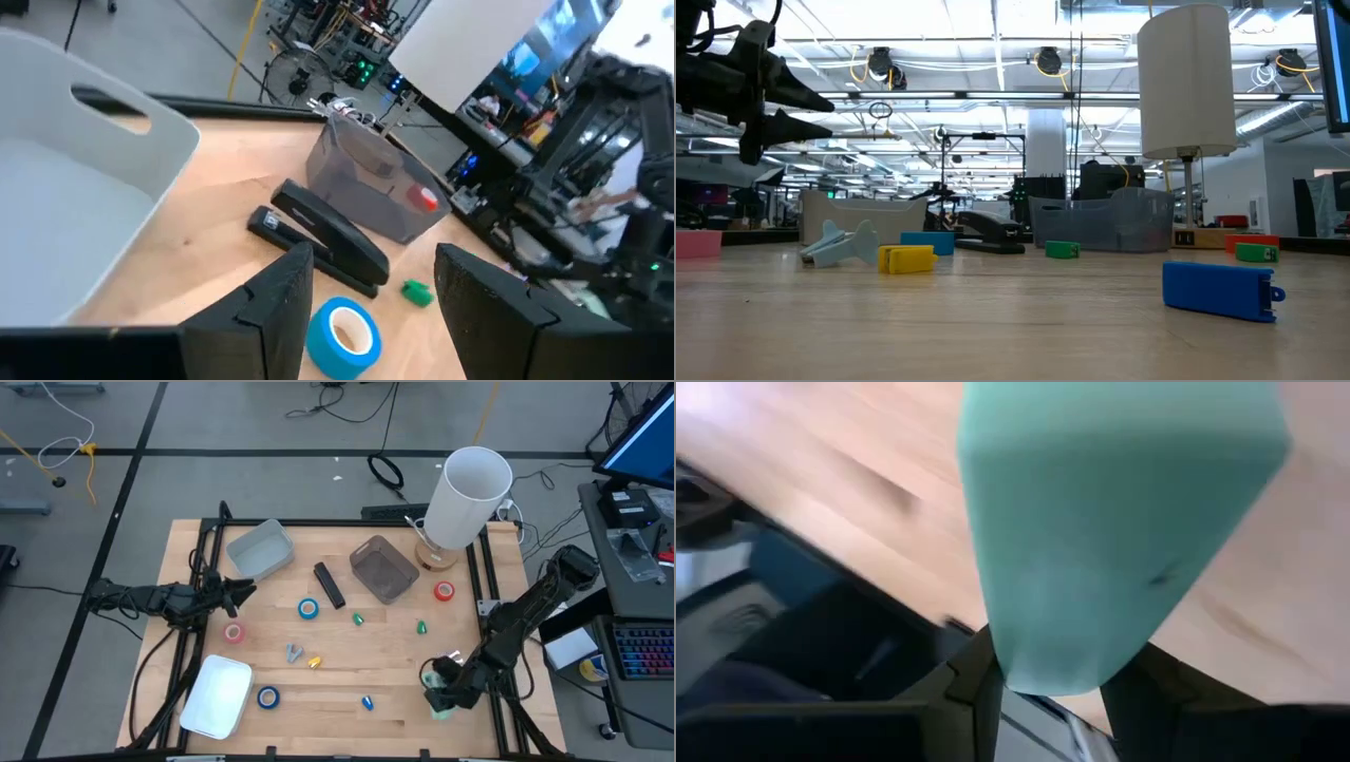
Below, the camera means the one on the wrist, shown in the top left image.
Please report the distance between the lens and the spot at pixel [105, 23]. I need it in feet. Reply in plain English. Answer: Maybe 8 feet.
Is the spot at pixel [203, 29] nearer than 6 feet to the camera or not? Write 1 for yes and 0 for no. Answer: 0
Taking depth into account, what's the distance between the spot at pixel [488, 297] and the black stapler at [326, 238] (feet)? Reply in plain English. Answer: roughly 1 foot
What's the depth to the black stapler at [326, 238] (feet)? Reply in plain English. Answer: The depth is 1 foot.
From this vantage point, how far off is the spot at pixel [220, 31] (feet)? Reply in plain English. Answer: Somewhere near 12 feet.
